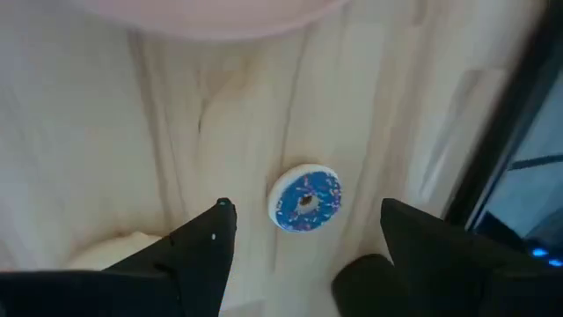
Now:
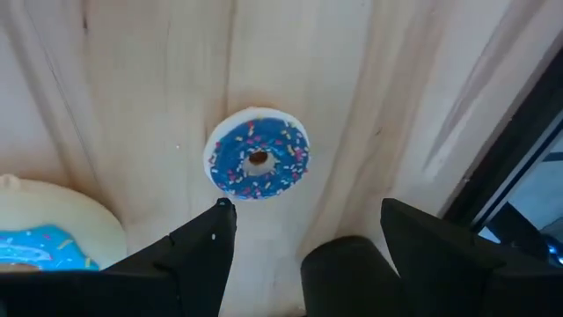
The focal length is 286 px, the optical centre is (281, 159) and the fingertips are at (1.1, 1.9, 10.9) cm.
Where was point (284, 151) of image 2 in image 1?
[328, 193]
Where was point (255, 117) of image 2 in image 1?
[307, 172]
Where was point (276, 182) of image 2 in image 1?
[320, 216]
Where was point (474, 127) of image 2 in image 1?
[453, 156]
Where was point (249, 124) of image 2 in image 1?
[304, 177]
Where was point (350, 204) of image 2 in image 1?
[367, 228]
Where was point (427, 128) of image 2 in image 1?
[419, 162]
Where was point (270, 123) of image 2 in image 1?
[318, 175]
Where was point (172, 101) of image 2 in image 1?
[247, 167]
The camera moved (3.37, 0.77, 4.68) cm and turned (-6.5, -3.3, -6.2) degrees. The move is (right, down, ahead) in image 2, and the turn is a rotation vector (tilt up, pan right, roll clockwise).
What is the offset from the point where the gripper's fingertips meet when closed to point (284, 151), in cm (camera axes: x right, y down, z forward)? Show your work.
Same point in image 1: (328, 193)
Lens distortion: small
Without the rotation = (328, 193) rotated by (6.5, 3.3, 6.2) degrees = (342, 166)
Parallax in x = 342 - 284 = 58 px
Pixels from centre = 342 - 281 = 61 px
Depth = (focal length * move right - pixels from centre * move ahead) / parallax = (286 * 3.37 - 61 * 4.68) / 58 = (963.82 - 285.48) / 58 = 678.34 / 58 = 11.7 cm
Right of the camera = (x - centre x) * depth / focal length = (284 - 281) * 11.7 / 286 = 0.1 cm
Down from the camera = (y - centre y) * depth / focal length = (151 - 159) * 11.7 / 286 = -0.3 cm
From the fingertips = (right, down, depth) - fingertips = (0.1, -0.3, 11.7) - (1.1, 1.9, 10.9) = (-1.0, -2.2, 0.8) cm
Is that point where the fingertips would close? no
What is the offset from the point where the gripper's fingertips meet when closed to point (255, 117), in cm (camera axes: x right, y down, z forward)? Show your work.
Same point in image 1: (307, 172)
Lens distortion: small
Without the rotation = (307, 172) rotated by (6.5, 3.3, 6.2) degrees = (324, 143)
Parallax in x = 324 - 255 = 69 px
Pixels from centre = 324 - 281 = 43 px
Depth = (focal length * move right - pixels from centre * move ahead) / parallax = (286 * 3.37 - 43 * 4.68) / 69 = (963.82 - 201.24) / 69 = 762.58 / 69 = 11.1 cm
Right of the camera = (x - centre x) * depth / focal length = (255 - 281) * 11.1 / 286 = -1.0 cm
Down from the camera = (y - centre y) * depth / focal length = (117 - 159) * 11.1 / 286 = -1.6 cm
From the fingertips = (right, down, depth) - fingertips = (-1.0, -1.6, 11.1) - (1.1, 1.9, 10.9) = (-2.1, -3.5, 0.2) cm
Is that point where the fingertips would close? no
